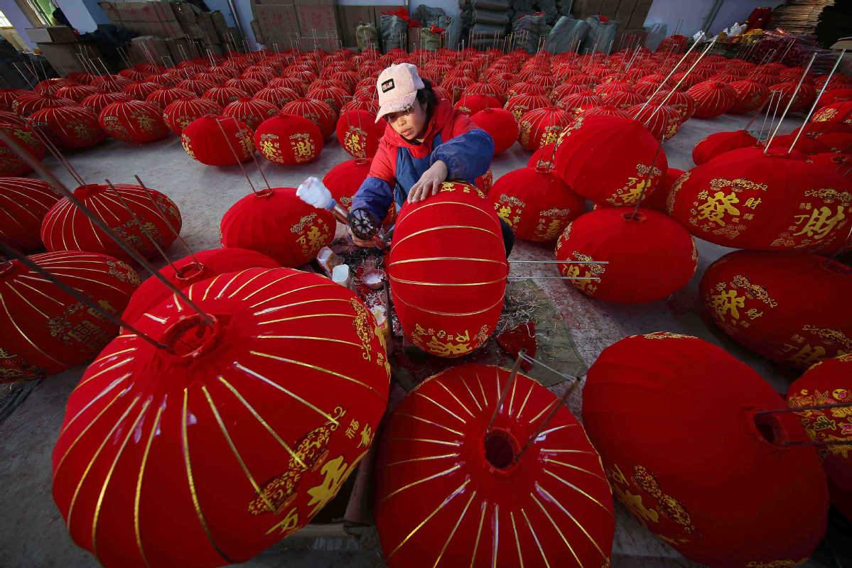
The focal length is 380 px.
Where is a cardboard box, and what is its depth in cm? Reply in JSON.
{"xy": [52, 35], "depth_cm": 472.4}
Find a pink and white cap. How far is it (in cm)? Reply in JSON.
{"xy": [397, 89], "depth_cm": 120.1}
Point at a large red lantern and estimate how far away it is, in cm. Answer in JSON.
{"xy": [449, 270], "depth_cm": 104.9}
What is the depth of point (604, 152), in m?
1.737
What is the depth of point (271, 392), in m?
0.769
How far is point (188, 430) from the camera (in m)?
0.725
